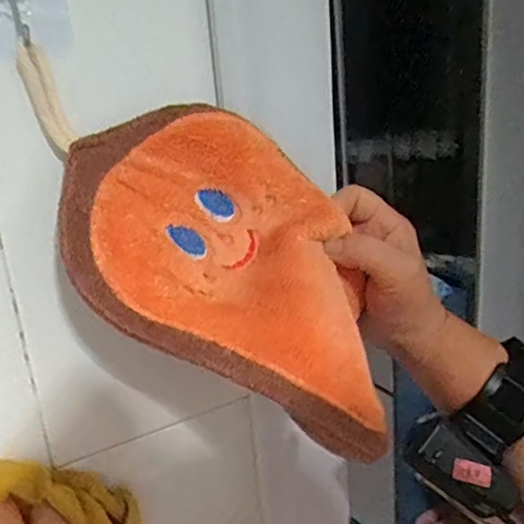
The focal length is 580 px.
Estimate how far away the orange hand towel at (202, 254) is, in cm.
31.6
